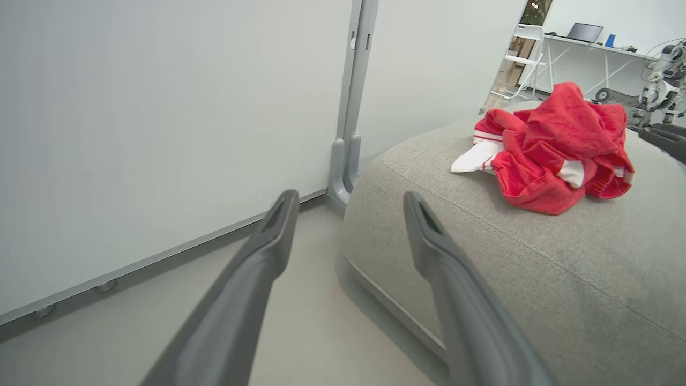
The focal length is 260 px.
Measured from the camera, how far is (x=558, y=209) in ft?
1.096

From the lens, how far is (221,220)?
592mm

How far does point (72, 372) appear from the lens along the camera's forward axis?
0.393 meters

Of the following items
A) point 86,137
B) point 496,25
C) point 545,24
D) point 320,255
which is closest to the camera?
point 86,137

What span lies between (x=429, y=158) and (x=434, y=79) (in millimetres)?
604

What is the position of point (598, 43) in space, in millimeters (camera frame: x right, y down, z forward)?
(3028, -1682, 2937)

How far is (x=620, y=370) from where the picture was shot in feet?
0.837

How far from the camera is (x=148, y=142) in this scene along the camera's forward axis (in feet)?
1.369

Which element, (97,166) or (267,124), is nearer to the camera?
(97,166)

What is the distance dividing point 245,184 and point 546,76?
4425 millimetres

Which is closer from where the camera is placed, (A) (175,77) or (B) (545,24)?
(A) (175,77)

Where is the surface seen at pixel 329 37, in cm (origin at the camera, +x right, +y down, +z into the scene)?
(-2.9, -31.7, 55.6)

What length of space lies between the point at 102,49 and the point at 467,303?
1.572ft

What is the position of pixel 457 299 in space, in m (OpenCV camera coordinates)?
(0.028, 0.028, 0.063)

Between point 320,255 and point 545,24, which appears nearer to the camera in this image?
point 320,255

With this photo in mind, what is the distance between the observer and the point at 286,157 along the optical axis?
636 mm

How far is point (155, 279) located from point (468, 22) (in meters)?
1.180

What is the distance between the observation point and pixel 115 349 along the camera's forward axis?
0.434 meters

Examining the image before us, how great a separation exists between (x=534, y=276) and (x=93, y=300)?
2.496 feet

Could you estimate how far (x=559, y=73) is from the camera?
335.9cm

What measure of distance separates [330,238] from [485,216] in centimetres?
45.6

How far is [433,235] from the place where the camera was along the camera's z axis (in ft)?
0.265

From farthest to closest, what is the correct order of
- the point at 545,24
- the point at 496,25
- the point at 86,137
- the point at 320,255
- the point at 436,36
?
the point at 545,24 > the point at 496,25 > the point at 436,36 > the point at 320,255 > the point at 86,137
